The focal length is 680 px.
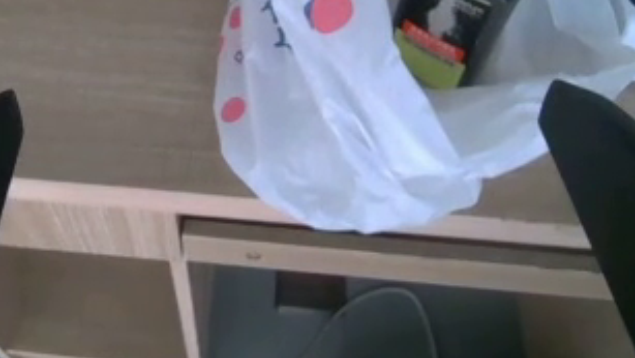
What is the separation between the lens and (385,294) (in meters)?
1.153

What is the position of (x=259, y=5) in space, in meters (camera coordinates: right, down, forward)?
(-0.035, -0.101, 0.393)

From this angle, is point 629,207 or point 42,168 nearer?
point 629,207

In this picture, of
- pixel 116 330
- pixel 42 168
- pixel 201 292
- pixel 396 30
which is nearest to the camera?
pixel 42 168

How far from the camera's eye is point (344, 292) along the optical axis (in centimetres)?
114.8

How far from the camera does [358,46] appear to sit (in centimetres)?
32.3

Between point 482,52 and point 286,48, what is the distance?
0.130 metres

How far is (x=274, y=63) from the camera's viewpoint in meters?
0.388

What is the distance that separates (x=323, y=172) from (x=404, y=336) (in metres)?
0.811

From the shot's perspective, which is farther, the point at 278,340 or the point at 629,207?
the point at 278,340

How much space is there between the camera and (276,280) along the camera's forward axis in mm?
1140

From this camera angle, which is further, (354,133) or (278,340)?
(278,340)

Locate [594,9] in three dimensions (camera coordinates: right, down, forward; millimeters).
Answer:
(175, -109, 461)

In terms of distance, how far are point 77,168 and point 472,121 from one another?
0.233 m

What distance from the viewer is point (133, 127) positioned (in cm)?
43.1

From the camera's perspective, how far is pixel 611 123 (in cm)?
11.5

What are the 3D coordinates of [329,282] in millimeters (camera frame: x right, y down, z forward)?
(15, 170, 1148)

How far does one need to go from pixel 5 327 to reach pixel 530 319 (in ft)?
2.572

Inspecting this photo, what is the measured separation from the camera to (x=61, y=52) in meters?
0.454

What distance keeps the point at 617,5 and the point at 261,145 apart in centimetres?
26.1

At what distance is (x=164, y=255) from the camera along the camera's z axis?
1.764ft

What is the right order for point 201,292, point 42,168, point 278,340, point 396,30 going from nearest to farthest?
1. point 42,168
2. point 396,30
3. point 201,292
4. point 278,340

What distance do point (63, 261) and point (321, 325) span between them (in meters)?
0.417
